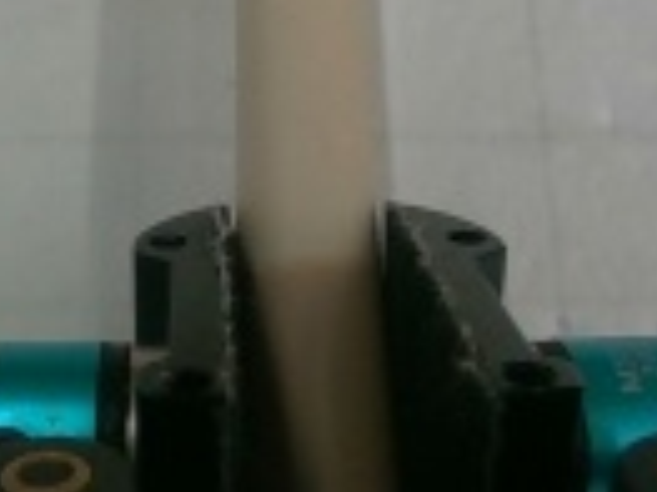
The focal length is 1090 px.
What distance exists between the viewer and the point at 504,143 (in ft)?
0.426

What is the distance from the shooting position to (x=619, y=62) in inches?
5.30

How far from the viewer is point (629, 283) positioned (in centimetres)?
12.6

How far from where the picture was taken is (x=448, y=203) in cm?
12.7

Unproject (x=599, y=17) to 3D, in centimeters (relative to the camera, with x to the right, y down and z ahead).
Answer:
(3.2, -2.7, 13.6)

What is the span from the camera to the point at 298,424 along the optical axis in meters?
0.083

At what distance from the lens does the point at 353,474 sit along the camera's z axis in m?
0.081

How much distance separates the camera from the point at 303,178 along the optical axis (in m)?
0.093

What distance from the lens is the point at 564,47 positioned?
13.4cm

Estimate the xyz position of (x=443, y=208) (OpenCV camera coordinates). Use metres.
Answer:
(0.013, -0.004, 0.127)

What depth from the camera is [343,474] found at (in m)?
0.081
